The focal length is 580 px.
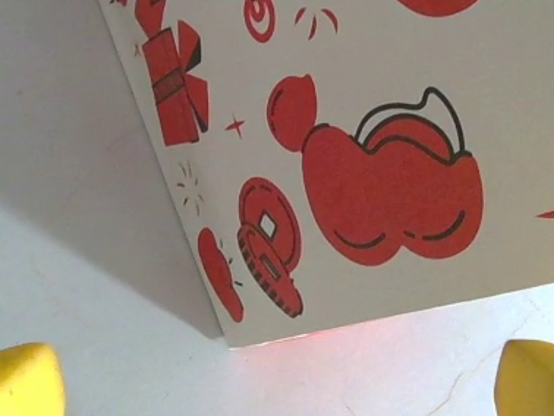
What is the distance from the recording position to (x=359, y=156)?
0.159 m

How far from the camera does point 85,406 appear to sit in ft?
0.739

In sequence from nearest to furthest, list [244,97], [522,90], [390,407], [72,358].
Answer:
[522,90] < [244,97] < [72,358] < [390,407]

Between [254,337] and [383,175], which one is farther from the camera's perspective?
[254,337]

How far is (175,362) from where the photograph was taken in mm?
246

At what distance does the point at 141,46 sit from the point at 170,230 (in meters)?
0.084

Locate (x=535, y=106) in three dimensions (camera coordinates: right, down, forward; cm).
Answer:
(5.2, -2.1, 11.6)

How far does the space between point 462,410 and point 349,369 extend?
0.238 ft

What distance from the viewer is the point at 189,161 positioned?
241mm

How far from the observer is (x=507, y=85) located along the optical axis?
0.119m

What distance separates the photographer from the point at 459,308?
331mm

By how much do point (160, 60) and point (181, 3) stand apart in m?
0.032

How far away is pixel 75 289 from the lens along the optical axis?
0.771ft

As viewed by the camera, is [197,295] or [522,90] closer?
[522,90]

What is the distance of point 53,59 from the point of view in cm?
25.8

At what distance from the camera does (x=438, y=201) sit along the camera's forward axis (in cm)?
14.2

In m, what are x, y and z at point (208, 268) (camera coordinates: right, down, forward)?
(-0.029, 0.026, 0.250)

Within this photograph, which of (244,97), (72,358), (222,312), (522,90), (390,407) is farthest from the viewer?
(390,407)

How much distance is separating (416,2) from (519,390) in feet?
0.282

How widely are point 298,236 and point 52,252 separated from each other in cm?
10.7

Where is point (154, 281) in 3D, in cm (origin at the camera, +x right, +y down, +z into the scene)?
(-5.3, 3.2, 25.2)

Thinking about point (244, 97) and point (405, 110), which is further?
point (244, 97)

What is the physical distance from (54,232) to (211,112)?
0.084 m
